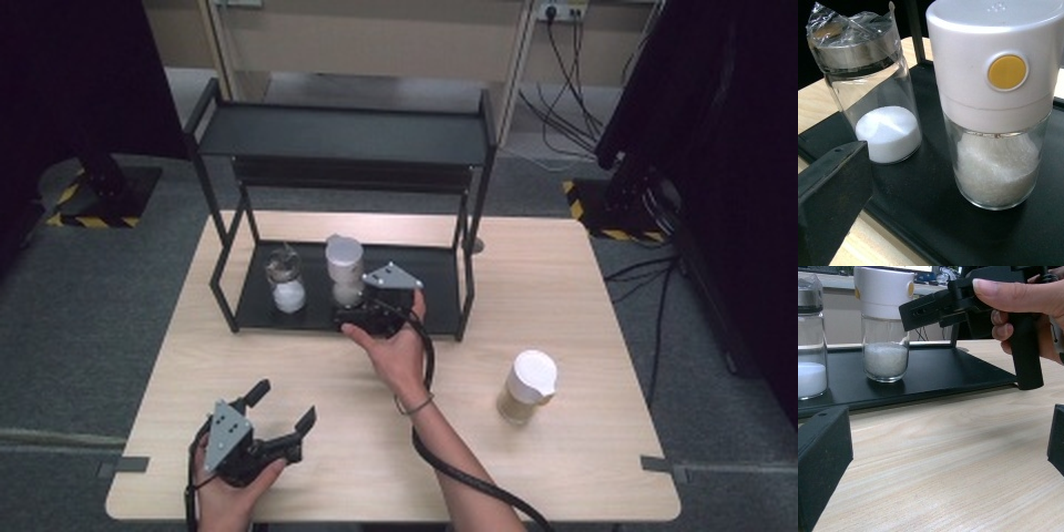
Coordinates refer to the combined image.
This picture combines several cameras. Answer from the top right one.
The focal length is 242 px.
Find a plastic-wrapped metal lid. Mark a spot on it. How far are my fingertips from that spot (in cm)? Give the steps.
Where the fingertips would meet: at (979, 147), depth ≈ 11.2 cm
Plastic-wrapped metal lid: at (858, 53), depth ≈ 14.1 cm
Ahead = object depth - fingertip depth = 14.1 - 11.2 = 2.9 cm
Right of the fingertips ≈ -6.9 cm
Down from the fingertips ≈ -5.3 cm
Total distance = √(ahead² + right² + down²) = √(2.9² + (-6.9)² + (-5.3)²) = 9.2 cm
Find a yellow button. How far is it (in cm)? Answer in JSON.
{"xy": [1008, 72], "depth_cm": 9.0}
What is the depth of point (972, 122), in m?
0.11
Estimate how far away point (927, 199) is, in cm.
18.3
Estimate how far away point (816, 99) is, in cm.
31.5
